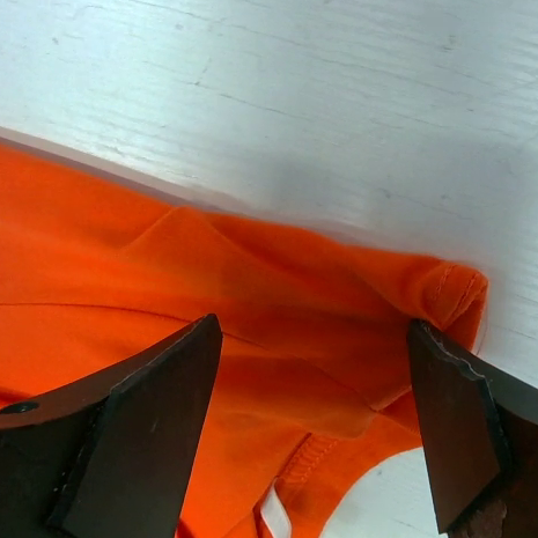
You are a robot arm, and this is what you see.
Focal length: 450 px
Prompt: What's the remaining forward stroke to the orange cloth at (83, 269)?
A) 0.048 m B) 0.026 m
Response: B) 0.026 m

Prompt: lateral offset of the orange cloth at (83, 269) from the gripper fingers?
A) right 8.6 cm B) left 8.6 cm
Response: B) left 8.6 cm

